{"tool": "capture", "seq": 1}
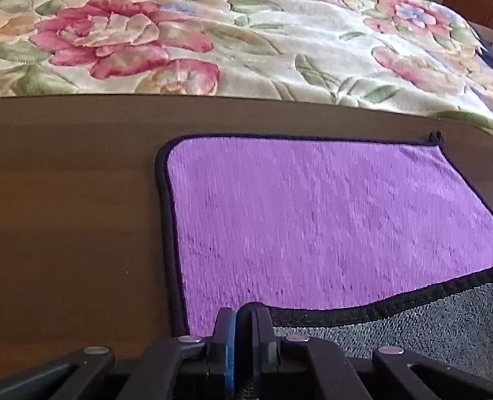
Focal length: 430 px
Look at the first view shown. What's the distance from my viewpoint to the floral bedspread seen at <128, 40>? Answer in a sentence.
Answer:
The floral bedspread seen at <128, 40> lies at roughly 0.539 metres from the camera.
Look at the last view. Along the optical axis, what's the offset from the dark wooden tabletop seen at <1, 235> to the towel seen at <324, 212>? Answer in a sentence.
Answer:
The distance from the camera to the towel seen at <324, 212> minus the distance to the dark wooden tabletop seen at <1, 235> comes out to 0.060 metres.
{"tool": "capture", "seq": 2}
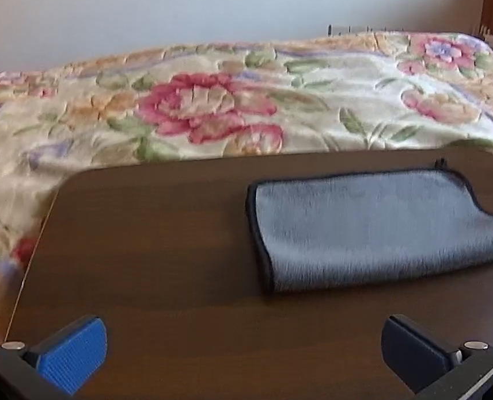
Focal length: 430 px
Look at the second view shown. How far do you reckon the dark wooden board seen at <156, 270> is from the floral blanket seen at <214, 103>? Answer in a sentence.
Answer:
The straight-line distance between the dark wooden board seen at <156, 270> and the floral blanket seen at <214, 103> is 0.428 metres.
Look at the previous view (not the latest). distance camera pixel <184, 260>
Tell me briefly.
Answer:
The range from the camera to pixel <184, 260> is 0.250 metres.
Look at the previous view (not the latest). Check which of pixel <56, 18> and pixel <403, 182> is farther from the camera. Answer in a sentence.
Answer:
Given pixel <56, 18> and pixel <403, 182>, the farther one from the lens is pixel <56, 18>.
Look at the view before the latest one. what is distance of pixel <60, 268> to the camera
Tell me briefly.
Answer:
In camera coordinates, pixel <60, 268> has a depth of 0.235 metres.
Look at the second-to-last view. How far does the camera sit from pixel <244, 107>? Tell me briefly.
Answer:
The distance between the lens and pixel <244, 107> is 0.407 metres.
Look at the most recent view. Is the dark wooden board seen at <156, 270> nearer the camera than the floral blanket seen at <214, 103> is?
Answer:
yes
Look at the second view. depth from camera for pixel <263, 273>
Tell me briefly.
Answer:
Along the camera's viewing axis, pixel <263, 273> is 0.409 metres out.
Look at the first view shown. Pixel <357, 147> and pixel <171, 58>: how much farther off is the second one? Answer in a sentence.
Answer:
Seen from the camera, pixel <171, 58> lies further off than pixel <357, 147> by about 0.128 metres.
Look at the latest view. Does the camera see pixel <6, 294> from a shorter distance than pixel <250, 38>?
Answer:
yes
